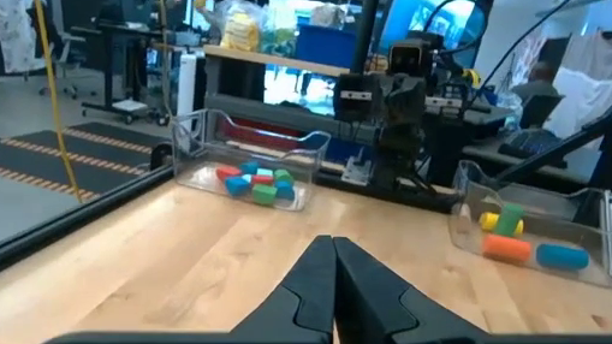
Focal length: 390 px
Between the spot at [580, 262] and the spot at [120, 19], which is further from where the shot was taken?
spot at [120, 19]
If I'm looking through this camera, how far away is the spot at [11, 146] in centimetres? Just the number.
283.8
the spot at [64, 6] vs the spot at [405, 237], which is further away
spot at [64, 6]
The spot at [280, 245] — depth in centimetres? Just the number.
51.3
